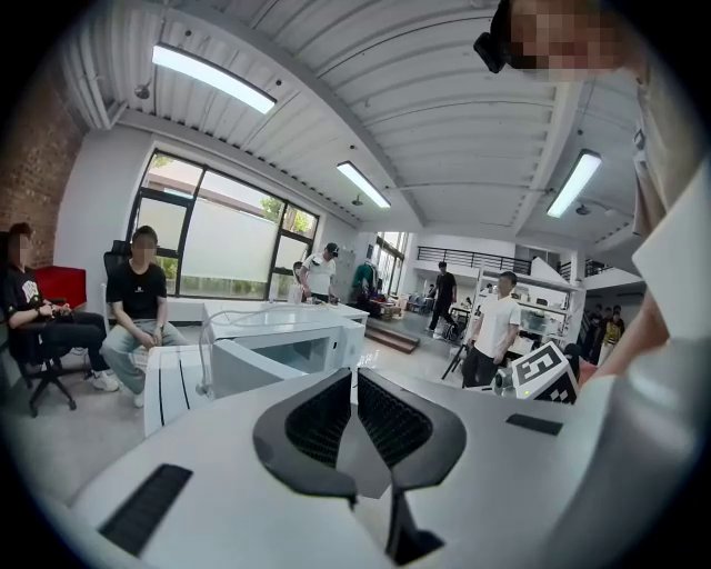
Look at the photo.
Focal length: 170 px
- In terms of distance from the camera, does pixel [341, 295] exceed pixel [262, 261]?
[A] Yes
[B] No
- A
- Depth reading at pixel [382, 197]?
[A] 2.44 meters
[B] 3.95 meters
- A
- How far is it from pixel [507, 251] over to pixel [341, 295]?
[A] 3.76 meters
[B] 6.28 meters
- B
- How distant is pixel [298, 181] from pixel [262, 261]?
[A] 3.10 meters
[B] 5.36 meters
[C] 9.25 meters
[D] 1.80 meters
- D
- How far does the camera sit from pixel [253, 147]?
[A] 0.29 meters
[B] 1.02 meters
[C] 1.93 meters
[D] 0.54 meters
- C
- I'd like to know which is nearer the camera: pixel [507, 251] or pixel [298, 181].
[A] pixel [507, 251]
[B] pixel [298, 181]
- B
- What distance separates pixel [342, 229] from the camera?
[A] 4.41 meters
[B] 0.86 meters
[C] 2.55 meters
[D] 1.48 meters
- A
